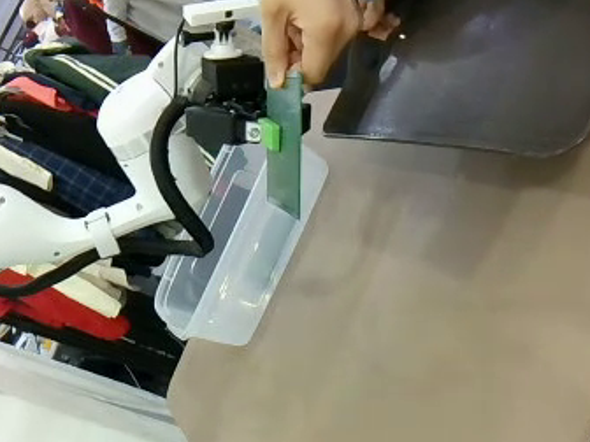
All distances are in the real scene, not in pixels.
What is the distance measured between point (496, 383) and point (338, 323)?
25.8 cm

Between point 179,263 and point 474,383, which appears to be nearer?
point 474,383

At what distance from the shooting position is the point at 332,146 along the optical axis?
3.028 feet

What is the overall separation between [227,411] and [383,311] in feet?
1.043

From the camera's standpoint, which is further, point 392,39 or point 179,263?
point 179,263

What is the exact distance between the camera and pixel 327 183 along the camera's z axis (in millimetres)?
887

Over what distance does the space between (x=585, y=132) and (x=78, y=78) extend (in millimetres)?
1518

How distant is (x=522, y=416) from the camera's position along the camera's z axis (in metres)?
0.453

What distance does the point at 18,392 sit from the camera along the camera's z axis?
136.9cm

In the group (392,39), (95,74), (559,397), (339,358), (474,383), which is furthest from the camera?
(95,74)

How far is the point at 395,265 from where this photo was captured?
67.5 cm

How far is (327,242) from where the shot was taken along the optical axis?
819 millimetres

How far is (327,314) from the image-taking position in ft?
2.453

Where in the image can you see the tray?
(504, 25)

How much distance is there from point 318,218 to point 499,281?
0.363m

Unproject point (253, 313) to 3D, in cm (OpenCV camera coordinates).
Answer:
(-5.7, 12.6, 86.6)

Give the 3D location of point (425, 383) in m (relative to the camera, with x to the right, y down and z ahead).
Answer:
(0.121, 0.147, 0.560)

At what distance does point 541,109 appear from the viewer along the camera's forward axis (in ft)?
1.694
